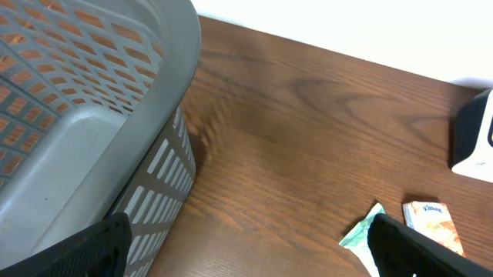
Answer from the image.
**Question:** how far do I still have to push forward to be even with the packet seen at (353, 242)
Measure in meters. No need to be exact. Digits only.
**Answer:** 0.18

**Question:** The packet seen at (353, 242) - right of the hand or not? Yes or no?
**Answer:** yes

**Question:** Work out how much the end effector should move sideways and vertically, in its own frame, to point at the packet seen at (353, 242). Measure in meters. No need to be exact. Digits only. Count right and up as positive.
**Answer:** (0.15, -0.22)

